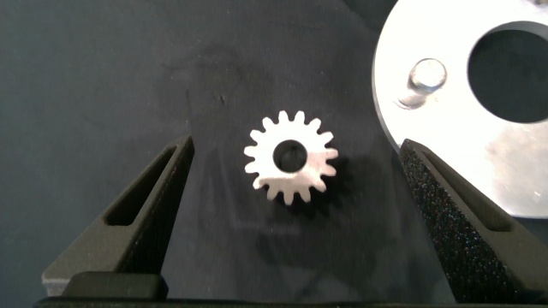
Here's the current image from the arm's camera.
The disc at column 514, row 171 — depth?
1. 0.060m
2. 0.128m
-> 2
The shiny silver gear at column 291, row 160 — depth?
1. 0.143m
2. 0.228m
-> 1
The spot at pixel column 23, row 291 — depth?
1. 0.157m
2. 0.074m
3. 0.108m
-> 1
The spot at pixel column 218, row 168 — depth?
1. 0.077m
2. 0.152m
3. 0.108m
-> 2
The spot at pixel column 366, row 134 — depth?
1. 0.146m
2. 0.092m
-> 1
